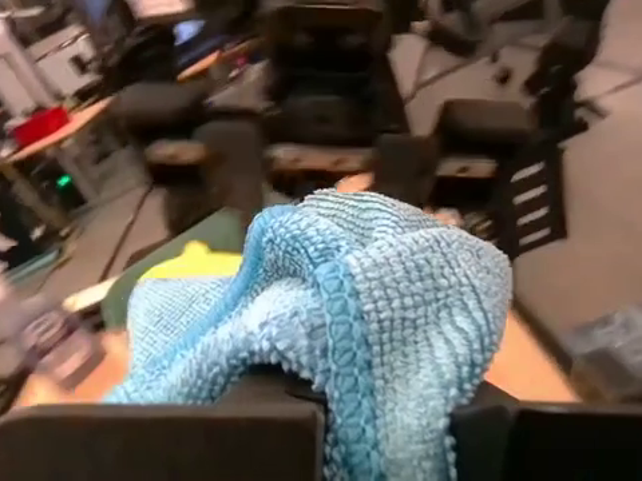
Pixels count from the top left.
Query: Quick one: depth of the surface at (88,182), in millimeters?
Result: 5316 mm
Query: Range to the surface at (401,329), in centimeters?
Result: 7 cm
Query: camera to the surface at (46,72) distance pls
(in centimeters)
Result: 464 cm
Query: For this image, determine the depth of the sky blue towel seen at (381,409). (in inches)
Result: 3 in
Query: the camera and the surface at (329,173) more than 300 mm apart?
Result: no
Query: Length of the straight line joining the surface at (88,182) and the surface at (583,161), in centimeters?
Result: 527 cm
